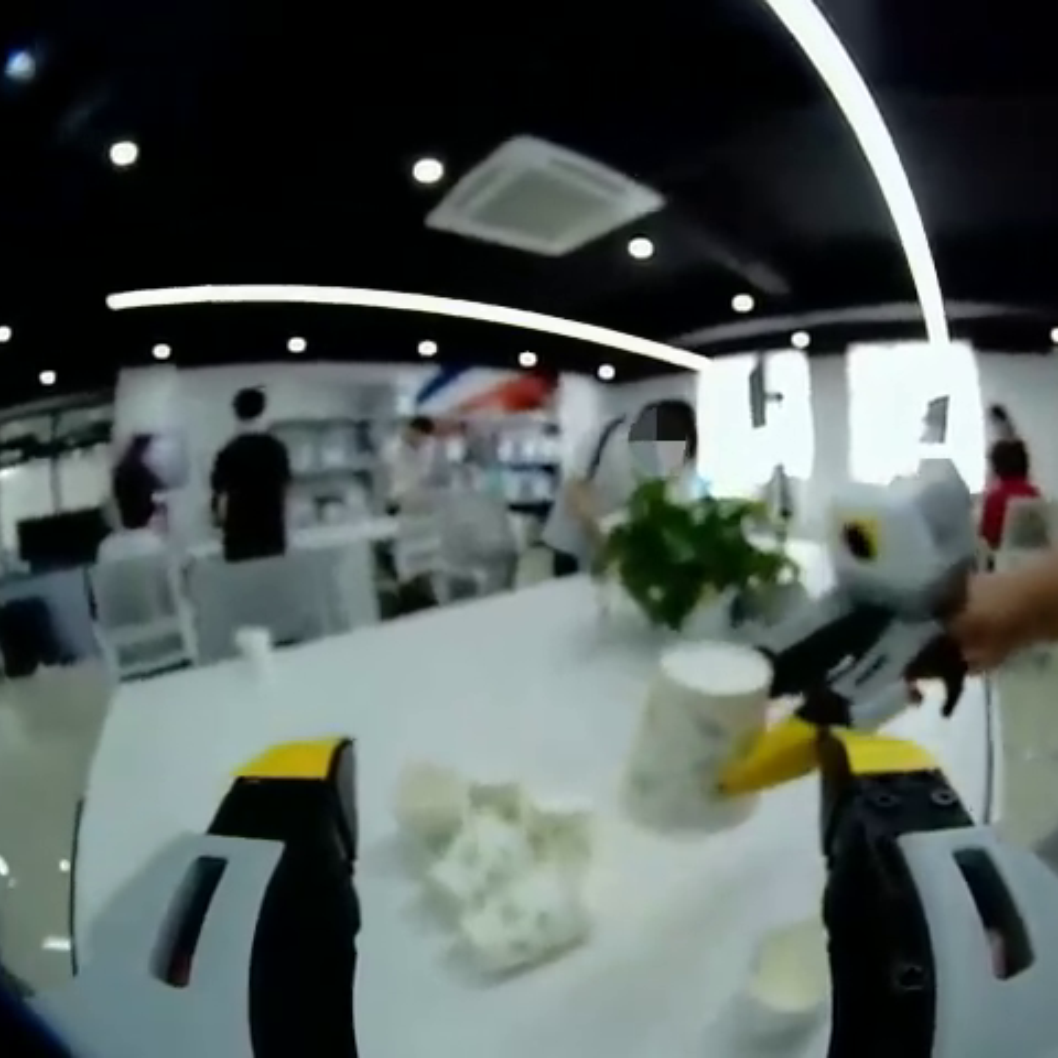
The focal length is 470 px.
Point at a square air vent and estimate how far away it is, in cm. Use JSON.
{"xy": [536, 197], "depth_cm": 186.8}
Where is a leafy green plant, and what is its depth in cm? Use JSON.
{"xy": [673, 556], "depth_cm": 76.5}
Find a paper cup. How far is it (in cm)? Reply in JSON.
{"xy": [708, 695], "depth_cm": 18.2}
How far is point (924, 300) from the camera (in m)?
2.64
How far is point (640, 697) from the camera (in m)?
0.70
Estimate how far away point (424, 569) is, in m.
2.75
